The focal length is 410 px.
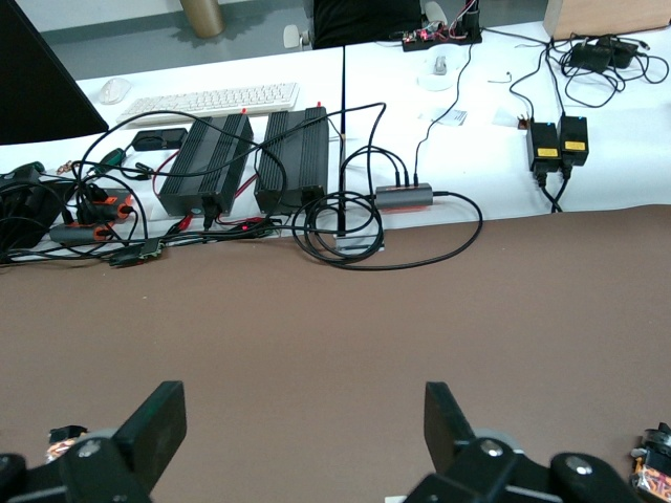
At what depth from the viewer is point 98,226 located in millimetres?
732

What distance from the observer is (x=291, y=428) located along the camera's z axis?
491mm

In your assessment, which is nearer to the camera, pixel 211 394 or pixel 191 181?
pixel 211 394

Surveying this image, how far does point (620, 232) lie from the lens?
1.976 feet

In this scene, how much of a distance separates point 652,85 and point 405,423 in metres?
0.861

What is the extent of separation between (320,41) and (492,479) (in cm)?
148.1

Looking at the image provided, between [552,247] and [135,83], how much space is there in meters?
1.137

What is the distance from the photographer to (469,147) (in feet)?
2.561

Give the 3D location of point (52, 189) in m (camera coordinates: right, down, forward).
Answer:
(-0.576, -0.136, 0.812)

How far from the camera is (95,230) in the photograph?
725mm

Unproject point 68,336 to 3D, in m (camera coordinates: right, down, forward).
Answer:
(-0.414, 0.124, 0.618)

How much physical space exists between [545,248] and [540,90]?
0.452 meters

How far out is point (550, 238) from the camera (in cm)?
61.1

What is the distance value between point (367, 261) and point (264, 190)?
21.6 cm

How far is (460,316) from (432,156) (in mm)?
354

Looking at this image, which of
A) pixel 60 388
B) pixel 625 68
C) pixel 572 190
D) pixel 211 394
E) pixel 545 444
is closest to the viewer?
pixel 545 444

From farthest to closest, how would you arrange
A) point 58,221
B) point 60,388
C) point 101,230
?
point 58,221, point 101,230, point 60,388

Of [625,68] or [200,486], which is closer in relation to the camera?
[200,486]

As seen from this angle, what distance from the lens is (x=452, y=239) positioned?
0.634 m

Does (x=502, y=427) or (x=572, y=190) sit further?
(x=572, y=190)

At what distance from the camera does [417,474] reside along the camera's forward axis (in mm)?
442

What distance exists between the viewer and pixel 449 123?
83.5 centimetres

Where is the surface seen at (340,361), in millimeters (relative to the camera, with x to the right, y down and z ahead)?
(2, 138, 537)
